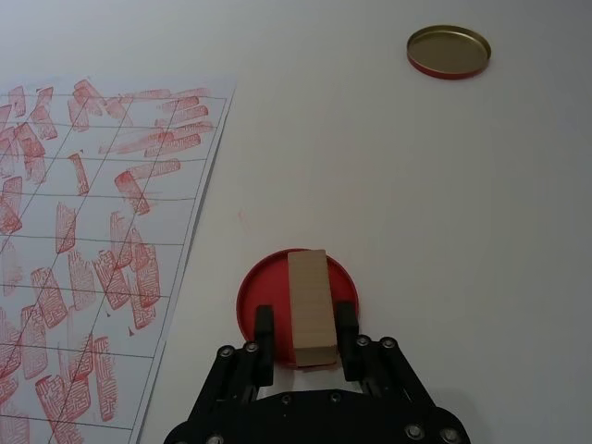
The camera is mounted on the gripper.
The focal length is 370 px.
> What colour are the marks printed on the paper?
The marks on the paper are red.
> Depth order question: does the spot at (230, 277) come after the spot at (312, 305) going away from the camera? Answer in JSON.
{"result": true}
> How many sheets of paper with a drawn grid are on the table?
One sheet
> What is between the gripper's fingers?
A pale wooden block
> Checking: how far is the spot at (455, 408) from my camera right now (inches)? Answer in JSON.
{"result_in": 6.6}
